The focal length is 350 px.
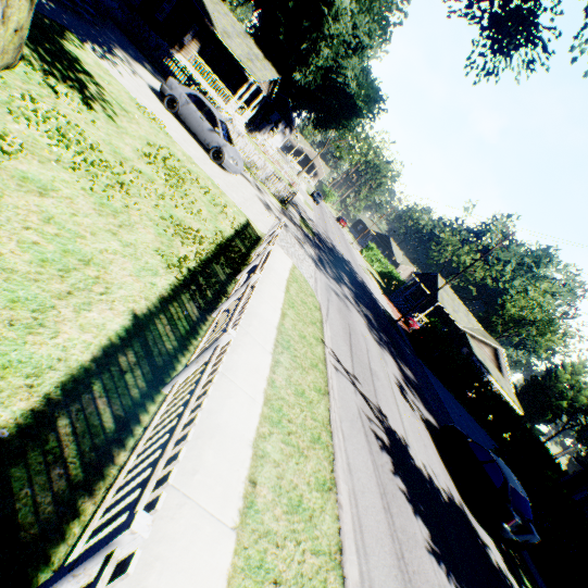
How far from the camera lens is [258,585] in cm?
361

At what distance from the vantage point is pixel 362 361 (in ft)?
44.9

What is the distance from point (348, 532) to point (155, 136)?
12.9 m

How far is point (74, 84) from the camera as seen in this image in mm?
9721

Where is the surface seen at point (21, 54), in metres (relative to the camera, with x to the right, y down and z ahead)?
(-5.56, -4.86, 7.40)

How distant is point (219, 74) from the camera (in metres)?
39.3

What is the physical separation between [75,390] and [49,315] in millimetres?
1011

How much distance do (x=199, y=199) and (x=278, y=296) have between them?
411 cm

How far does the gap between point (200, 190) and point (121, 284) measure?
7.52 metres

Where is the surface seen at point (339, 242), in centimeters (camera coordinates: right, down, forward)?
(571, -626, 4335)

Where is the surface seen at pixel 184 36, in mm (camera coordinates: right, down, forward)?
(-8553, -20095, 28220)

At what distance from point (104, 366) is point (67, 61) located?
35.6 feet

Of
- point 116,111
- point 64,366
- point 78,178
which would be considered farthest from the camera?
point 116,111

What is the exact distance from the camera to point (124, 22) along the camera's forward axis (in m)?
22.1

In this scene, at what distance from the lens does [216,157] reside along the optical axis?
16766 mm

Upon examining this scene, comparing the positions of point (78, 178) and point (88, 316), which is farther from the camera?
point (78, 178)

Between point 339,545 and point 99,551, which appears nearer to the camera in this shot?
point 99,551

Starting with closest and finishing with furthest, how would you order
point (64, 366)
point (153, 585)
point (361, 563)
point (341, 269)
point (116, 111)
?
point (153, 585), point (64, 366), point (361, 563), point (116, 111), point (341, 269)

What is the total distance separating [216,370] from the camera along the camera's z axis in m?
3.60

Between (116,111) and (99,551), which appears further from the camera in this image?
(116,111)

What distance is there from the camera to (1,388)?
125 inches

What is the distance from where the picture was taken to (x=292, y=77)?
119ft

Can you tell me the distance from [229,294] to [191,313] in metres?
1.47
